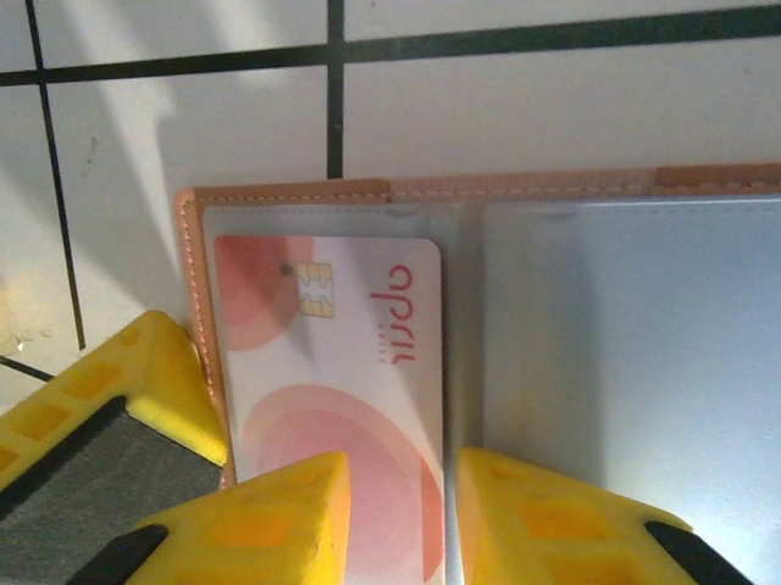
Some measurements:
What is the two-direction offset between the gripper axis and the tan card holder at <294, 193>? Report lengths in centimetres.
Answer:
Left: 2cm, up: 5cm
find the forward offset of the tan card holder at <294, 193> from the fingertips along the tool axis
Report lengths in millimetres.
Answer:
32mm
